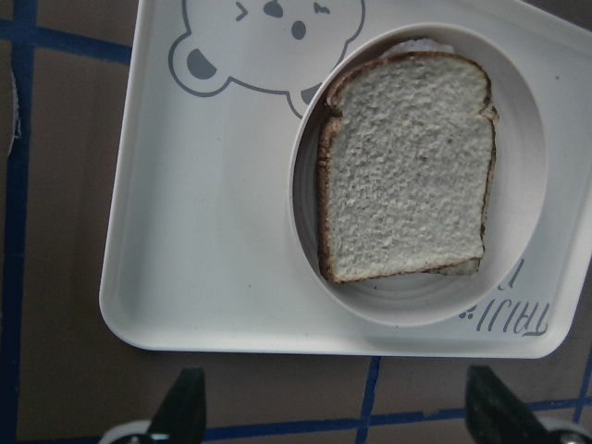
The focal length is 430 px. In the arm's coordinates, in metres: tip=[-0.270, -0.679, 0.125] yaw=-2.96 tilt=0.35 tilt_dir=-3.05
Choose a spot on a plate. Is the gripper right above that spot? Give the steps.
Plate: at (416, 300)
Spot straight below the gripper: (253, 287)
Gap right in the image ≈ 0.115 m
Gap up in the image ≈ -0.019 m
Image right, in the arm's axes = (cos(yaw), sin(yaw)) = (cos(-2.96), sin(-2.96)) = (-0.984, -0.181)
Image up, in the arm's axes = (-sin(yaw), cos(yaw)) = (0.181, -0.984)
Move = gap right × image right + gap up × image up = 0.115 × (-0.984, -0.181) + (-0.019) × (0.181, -0.984) = (-0.117, -0.002) m
Goal = tip + move = (-0.270, -0.679) + (-0.117, -0.002) = (-0.387, -0.681) m
Length of the move = √((-0.117)² + (-0.002)²) = 0.117 m
Lined up (within 0.02 m)? 0.117 ≥ 0.02, so no
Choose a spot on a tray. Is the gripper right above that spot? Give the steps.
Tray: at (206, 273)
Spot straight below the gripper: (253, 287)
Gap right in the image ≈ -0.029 m
Gap up in the image ≈ 0.013 m
Image right, in the arm's axes = (cos(yaw), sin(yaw)) = (cos(-2.96), sin(-2.96)) = (-0.984, -0.181)
Image up, in the arm's axes = (-sin(yaw), cos(yaw)) = (0.181, -0.984)
Move = gap right × image right + gap up × image up = -0.029 × (-0.984, -0.181) + 0.013 × (0.181, -0.984) = (0.031, -0.008) m
Goal = tip + move = (-0.270, -0.679) + (0.031, -0.008) = (-0.239, -0.687) m
Length of the move = √(0.031² + (-0.008)²) = 0.032 m
Lined up (within 0.02 m)? 0.032 ≥ 0.02, so no
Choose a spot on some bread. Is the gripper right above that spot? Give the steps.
Bread: at (405, 157)
Spot straight below the gripper: (253, 287)
Gap right in the image ≈ 0.086 m
Gap up in the image ≈ 0.082 m
Image right, in the arm's axes = (cos(yaw), sin(yaw)) = (cos(-2.96), sin(-2.96)) = (-0.984, -0.181)
Image up, in the arm's axes = (-sin(yaw), cos(yaw)) = (0.181, -0.984)
Move = gap right × image right + gap up × image up = 0.086 × (-0.984, -0.181) + 0.082 × (0.181, -0.984) = (-0.070, -0.096) m
Goal = tip + move = (-0.270, -0.679) + (-0.070, -0.096) = (-0.340, -0.775) m
Length of the move = √((-0.070)² + (-0.096)²) = 0.119 m
Lined up (within 0.02 m)? 0.119 ≥ 0.02, so no
